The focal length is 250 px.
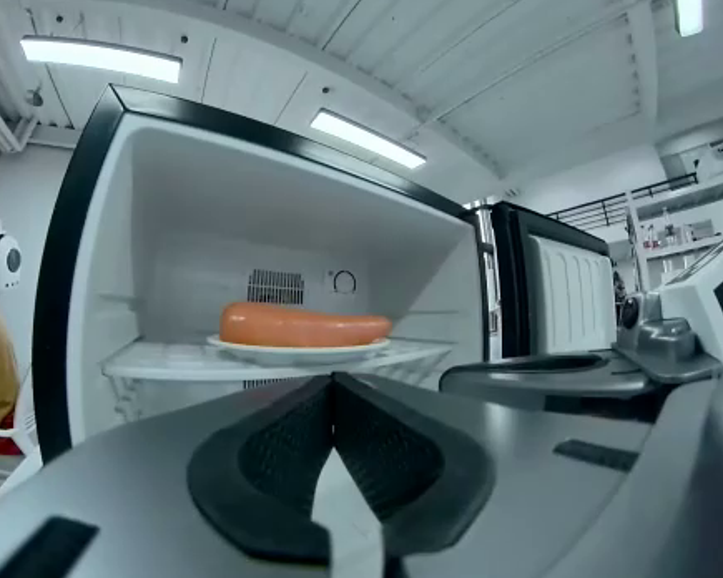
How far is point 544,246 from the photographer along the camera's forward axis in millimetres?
287

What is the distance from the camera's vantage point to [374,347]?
8.88 inches

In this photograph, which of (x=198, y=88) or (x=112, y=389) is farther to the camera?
(x=198, y=88)

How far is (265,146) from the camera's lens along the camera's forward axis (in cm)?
14.4

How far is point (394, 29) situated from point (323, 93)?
30.00 inches

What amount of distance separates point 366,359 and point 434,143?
249.4cm

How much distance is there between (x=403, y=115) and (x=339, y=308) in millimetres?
1987

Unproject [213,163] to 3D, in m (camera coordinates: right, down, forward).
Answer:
(-0.102, -0.086, 0.142)

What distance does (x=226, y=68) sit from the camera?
1.25m

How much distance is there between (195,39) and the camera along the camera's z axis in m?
0.93

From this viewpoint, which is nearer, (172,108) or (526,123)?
(172,108)

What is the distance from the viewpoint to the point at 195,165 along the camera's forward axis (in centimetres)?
13.9

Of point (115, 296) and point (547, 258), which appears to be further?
point (547, 258)

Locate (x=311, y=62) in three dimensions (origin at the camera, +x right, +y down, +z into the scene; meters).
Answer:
(-0.274, -1.412, 1.174)

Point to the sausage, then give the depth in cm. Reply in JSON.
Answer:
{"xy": [303, 324], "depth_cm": 21.0}

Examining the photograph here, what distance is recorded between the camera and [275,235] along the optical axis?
0.979 ft

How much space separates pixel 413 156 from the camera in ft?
6.84

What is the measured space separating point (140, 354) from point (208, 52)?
207.6 centimetres
